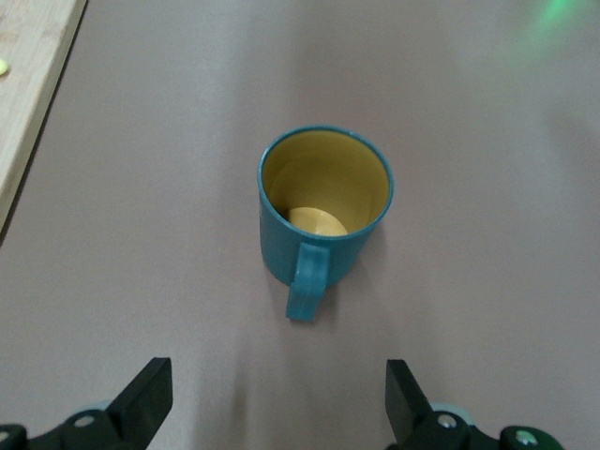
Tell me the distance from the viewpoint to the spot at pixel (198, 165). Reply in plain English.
The depth is 12.5 inches.
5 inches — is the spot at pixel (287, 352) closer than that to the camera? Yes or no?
no
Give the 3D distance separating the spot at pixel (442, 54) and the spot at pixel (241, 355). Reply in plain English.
It's about 16.2 inches.
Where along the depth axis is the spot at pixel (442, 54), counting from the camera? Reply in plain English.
It's roughly 17.2 inches from the lens.
